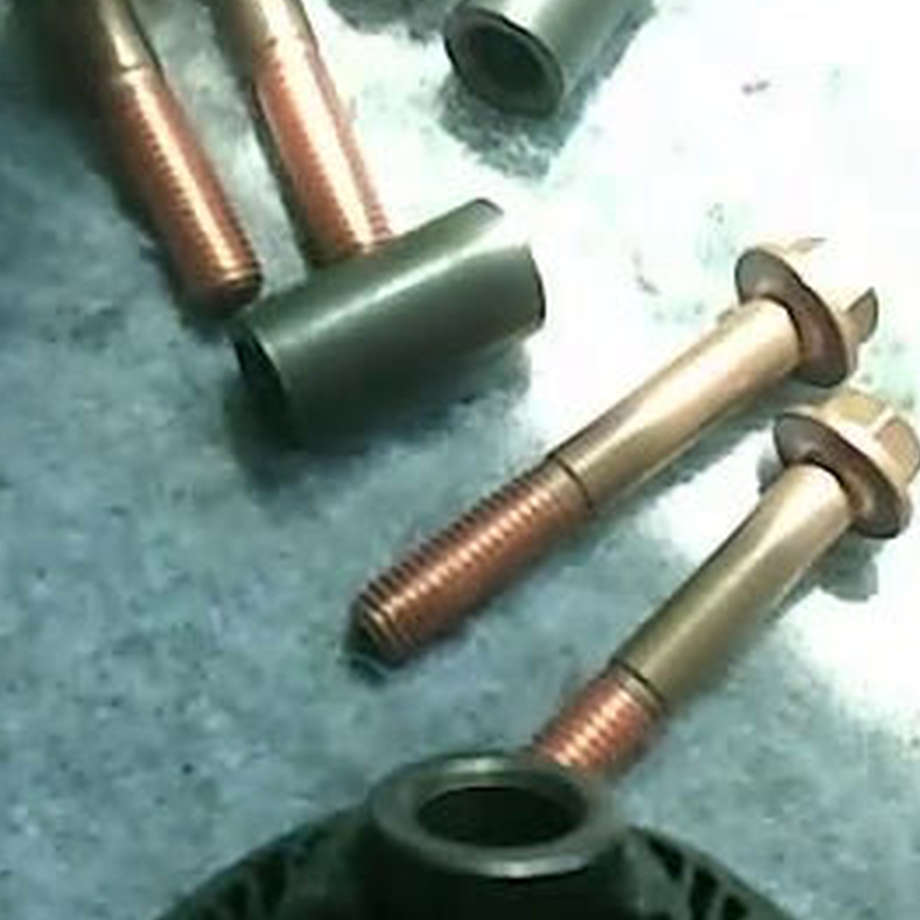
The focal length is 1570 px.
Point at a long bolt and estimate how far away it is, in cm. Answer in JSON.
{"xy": [806, 313], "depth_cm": 19.2}
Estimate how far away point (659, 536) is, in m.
0.193
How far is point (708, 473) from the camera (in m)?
0.197
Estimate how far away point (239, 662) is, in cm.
17.9
